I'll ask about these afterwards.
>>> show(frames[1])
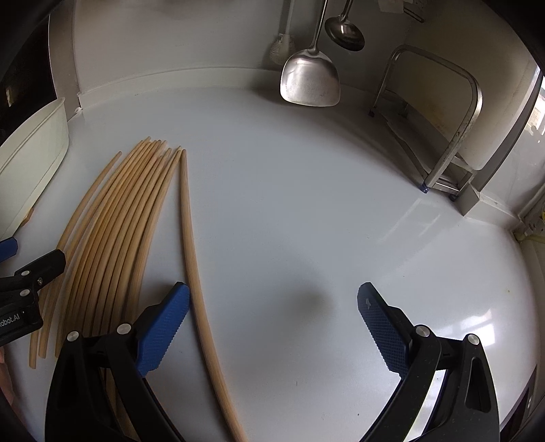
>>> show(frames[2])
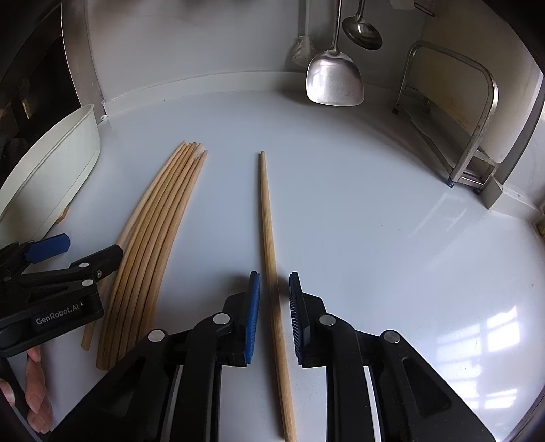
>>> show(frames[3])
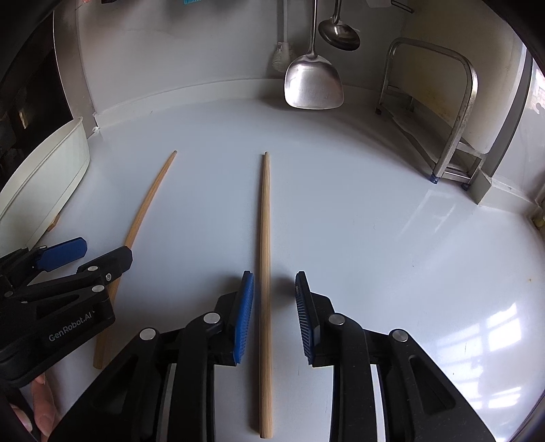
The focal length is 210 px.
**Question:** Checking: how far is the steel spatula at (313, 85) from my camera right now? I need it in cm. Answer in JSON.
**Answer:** {"value_cm": 25.9}

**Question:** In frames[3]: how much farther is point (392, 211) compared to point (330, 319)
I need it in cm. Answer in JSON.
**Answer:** {"value_cm": 9.2}

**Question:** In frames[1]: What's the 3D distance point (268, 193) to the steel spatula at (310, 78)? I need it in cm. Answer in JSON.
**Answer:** {"value_cm": 21.7}

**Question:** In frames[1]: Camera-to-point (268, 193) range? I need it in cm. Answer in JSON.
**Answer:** {"value_cm": 17.1}

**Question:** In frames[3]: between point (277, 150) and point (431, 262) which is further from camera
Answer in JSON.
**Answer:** {"value": "point (277, 150)"}

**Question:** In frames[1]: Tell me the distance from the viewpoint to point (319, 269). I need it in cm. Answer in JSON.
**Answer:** {"value_cm": 13.8}

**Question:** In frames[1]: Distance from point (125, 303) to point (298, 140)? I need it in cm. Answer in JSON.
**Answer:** {"value_cm": 23.0}

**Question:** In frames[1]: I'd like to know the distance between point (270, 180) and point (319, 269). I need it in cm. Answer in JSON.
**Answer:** {"value_cm": 8.8}

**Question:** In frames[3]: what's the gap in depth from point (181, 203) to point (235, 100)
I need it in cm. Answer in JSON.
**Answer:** {"value_cm": 16.7}

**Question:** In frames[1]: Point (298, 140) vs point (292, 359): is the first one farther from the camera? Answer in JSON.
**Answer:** {"value": true}

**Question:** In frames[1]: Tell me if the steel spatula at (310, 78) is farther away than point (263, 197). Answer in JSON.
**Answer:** {"value": true}

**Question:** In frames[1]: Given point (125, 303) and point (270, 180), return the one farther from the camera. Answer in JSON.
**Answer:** {"value": "point (270, 180)"}

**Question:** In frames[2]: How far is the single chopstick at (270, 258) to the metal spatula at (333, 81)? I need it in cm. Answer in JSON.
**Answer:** {"value_cm": 28.5}

